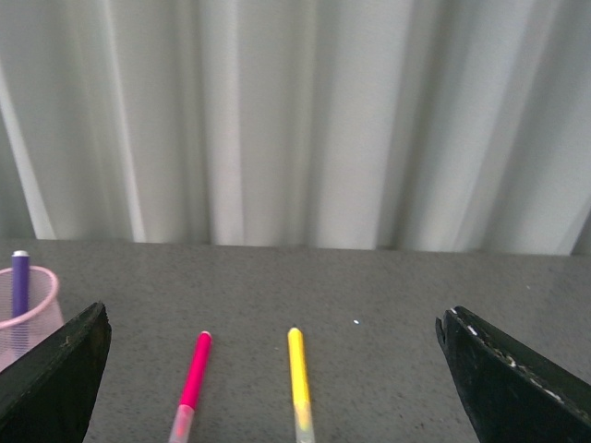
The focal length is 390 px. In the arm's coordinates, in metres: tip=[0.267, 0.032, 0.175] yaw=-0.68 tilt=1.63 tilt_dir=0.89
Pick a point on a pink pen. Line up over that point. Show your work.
Pink pen: at (185, 413)
Going straight down, the gripper lands: below the picture
Gap right in the picture ≈ -0.061 m
Gap up in the picture ≈ 0.165 m
Picture right, in the arm's axes = (cos(yaw), sin(yaw)) = (cos(-0.68), sin(-0.68)) = (0.778, -0.629)
Picture up, in the arm's axes = (-sin(yaw), cos(yaw)) = (0.629, 0.778)
Move = gap right × picture right + gap up × picture up = -0.061 × (0.778, -0.629) + 0.165 × (0.629, 0.778) = (0.056, 0.167) m
New position = tip + move = (0.267, 0.032) + (0.056, 0.167) = (0.323, 0.199) m
Length of the move = √(0.056² + 0.167²) = 0.176 m
Lined up before the move (within 0.02 m)? 0.176 ≥ 0.02, so no
